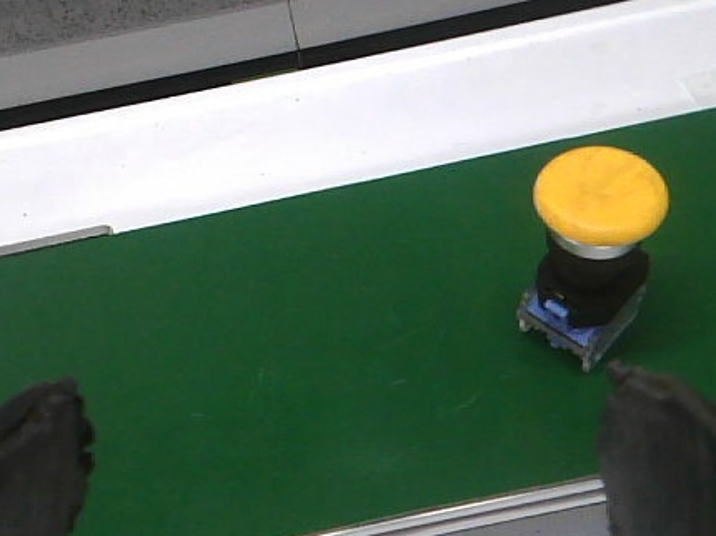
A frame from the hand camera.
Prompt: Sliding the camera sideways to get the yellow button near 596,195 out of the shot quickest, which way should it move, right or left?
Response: left

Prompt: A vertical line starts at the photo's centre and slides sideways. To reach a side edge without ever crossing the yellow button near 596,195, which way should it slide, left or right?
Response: left

